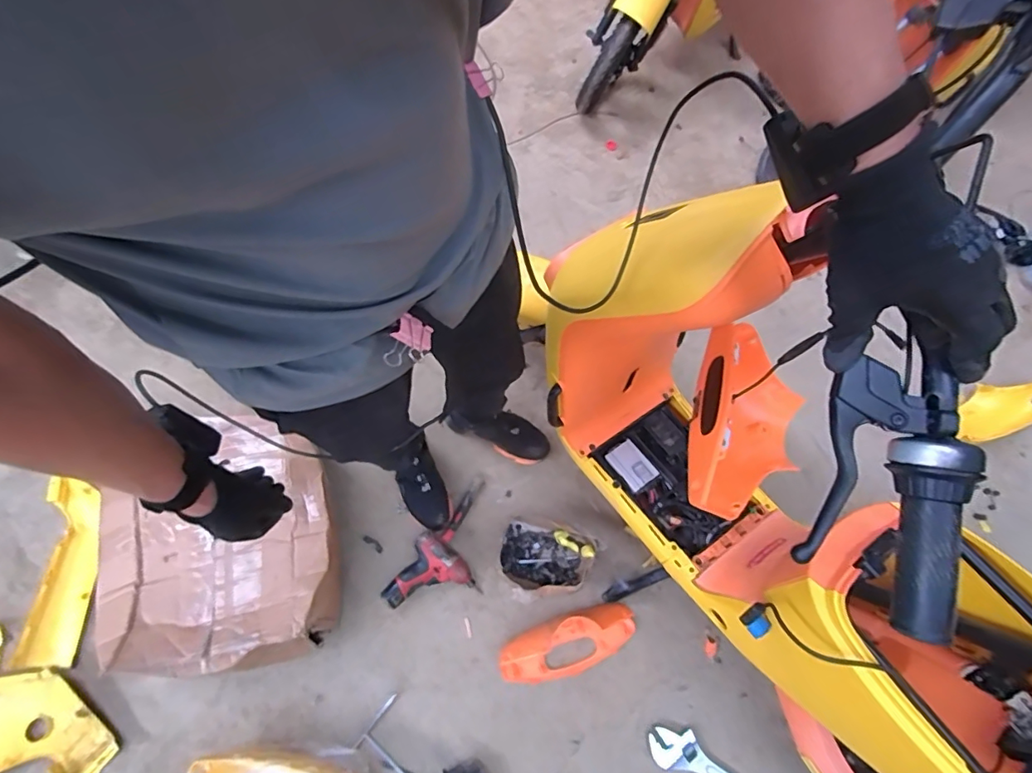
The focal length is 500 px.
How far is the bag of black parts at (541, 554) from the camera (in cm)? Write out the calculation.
Opposite edges: (499, 554), (596, 554)
Real size: about 21.8 cm
Size in pixels = 596 - 499 = 97 px
Distance from the camera = focal length * real size / size in pixels = 500 * 21.8 / 97 = 112.4 cm
